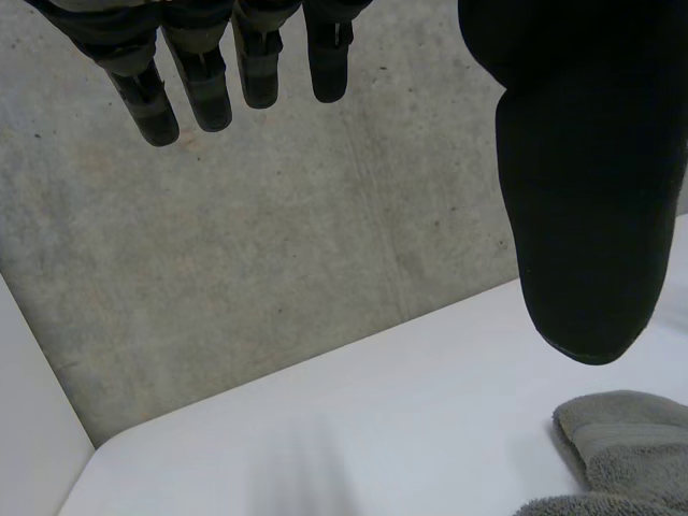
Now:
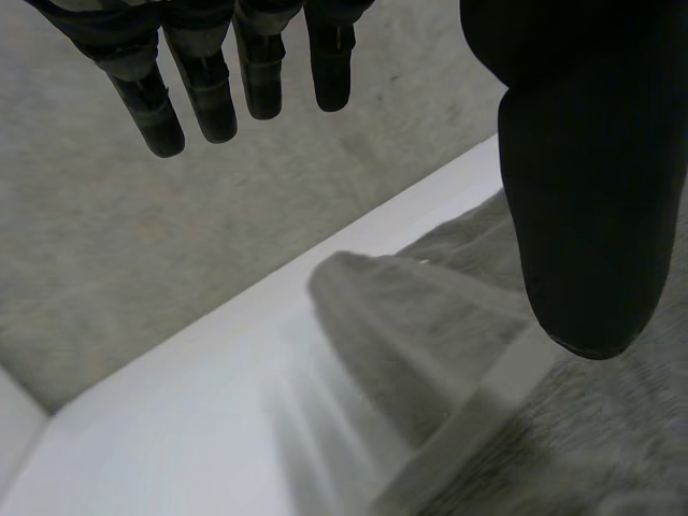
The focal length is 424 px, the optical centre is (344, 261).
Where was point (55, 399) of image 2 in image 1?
[103, 431]
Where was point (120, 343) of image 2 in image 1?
[167, 394]
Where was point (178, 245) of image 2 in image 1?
[235, 321]
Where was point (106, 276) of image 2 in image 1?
[169, 336]
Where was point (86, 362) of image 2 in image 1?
[134, 404]
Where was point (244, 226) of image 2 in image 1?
[294, 314]
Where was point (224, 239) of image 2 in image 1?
[274, 322]
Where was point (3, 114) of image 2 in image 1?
[123, 193]
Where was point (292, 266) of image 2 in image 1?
[329, 358]
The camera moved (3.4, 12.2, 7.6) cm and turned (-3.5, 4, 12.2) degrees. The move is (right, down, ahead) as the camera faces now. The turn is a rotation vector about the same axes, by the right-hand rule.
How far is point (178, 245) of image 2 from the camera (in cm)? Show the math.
Match in image 1: (235, 321)
Lens distortion: small
Corrected for the turn = (235, 321) rotated by (3.5, -4, -12.2) degrees = (217, 321)
Shift in y = 321 - 245 = 76 px
Pixels from centre = 321 - 261 = 60 px
Depth = (focal length × move down - pixels from centre × move ahead) / shift = (424 × 12.2 - 60 × 7.6) / 76 = (5172.8 - 456) / 76 = 4716.8 / 76 = 62.1 cm
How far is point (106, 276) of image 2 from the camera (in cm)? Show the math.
Match in image 1: (169, 336)
Lens distortion: small
Corrected for the turn = (169, 336) rotated by (3.5, -4, -12.2) degrees = (154, 351)
Shift in y = 351 - 276 = 75 px
Pixels from centre = 351 - 261 = 90 px
Depth = (focal length × move down - pixels from centre × move ahead) / shift = (424 × 12.2 - 90 × 7.6) / 75 = (5172.8 - 684) / 75 = 4488.8 / 75 = 59.9 cm
